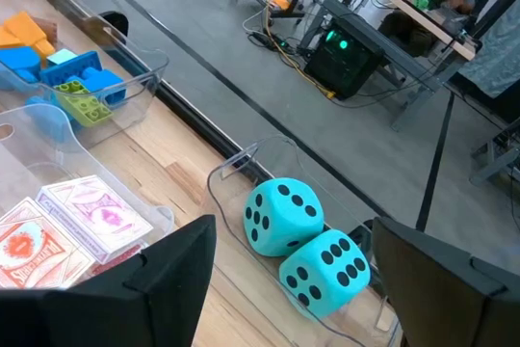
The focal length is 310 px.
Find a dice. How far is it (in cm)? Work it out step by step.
Location: (283, 212)
Opposite edges: (247, 233), (317, 198)
Apparent size = sqrt((317 - 247)^2 + (233 - 198)^2) = 78 px
Real size: about 10.5 cm
Depth = focal length * real size / apparent size = 310 * 10.5 / 78 = 41.7 cm
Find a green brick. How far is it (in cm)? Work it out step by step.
Location: (87, 110)
Opposite edges: (60, 85), (100, 122)
Apparent size = sqrt((100 - 60)^2 + (122 - 85)^2) = 54 px
Real size: about 6.9 cm
Depth = focal length * real size / apparent size = 310 * 6.9 / 54 = 39.6 cm
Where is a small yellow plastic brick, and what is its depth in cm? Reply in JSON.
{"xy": [20, 25], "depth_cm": 42.7}
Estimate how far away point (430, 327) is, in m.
0.075
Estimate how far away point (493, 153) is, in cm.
303.9
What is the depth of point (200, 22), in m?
2.623
